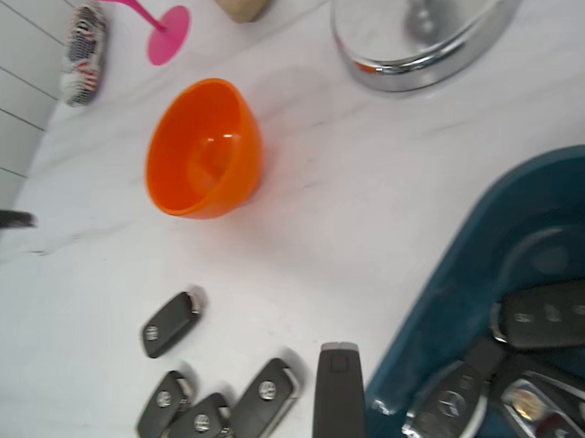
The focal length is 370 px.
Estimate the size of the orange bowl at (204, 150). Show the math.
Physical size ≈ 11.4 cm
Opposite edges: (198, 218), (211, 79)
Apparent size = √((211 − 198)² + (218 − 79)²) = 140 px
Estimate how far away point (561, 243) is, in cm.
21.4
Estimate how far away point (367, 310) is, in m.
0.263
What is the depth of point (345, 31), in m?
0.301
